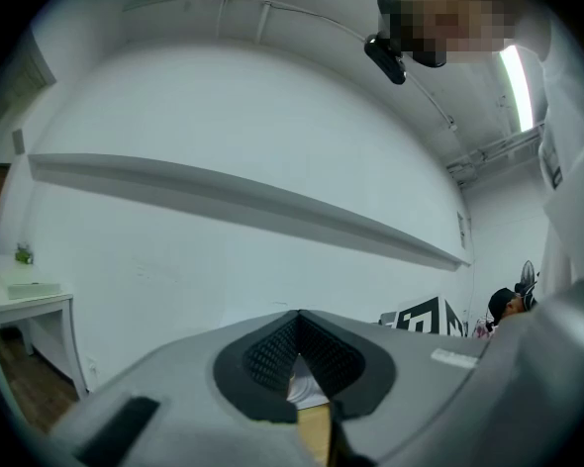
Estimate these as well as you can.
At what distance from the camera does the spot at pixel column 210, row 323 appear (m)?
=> About 0.565 metres from the camera.
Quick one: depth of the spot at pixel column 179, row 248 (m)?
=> Estimated at 0.577 metres.
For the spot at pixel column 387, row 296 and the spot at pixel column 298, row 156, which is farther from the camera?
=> I'd go with the spot at pixel column 387, row 296.
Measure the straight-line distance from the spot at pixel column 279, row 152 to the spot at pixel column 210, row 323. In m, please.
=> They're about 0.840 metres apart.
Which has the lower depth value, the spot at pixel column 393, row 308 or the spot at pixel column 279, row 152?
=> Should be the spot at pixel column 279, row 152.
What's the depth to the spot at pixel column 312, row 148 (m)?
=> It's about 0.704 metres away.
